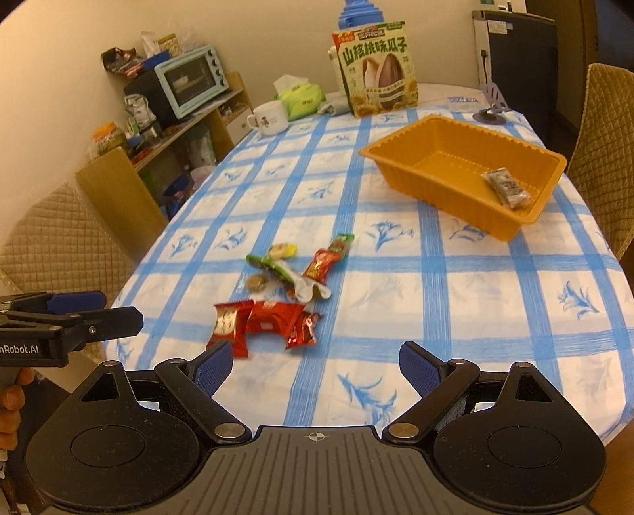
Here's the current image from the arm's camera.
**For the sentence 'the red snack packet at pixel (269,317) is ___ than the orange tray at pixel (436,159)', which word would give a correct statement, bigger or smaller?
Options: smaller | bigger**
smaller

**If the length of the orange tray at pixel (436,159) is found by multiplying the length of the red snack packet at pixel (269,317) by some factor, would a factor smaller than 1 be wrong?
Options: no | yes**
yes

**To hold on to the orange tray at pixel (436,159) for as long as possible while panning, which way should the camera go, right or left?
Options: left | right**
right

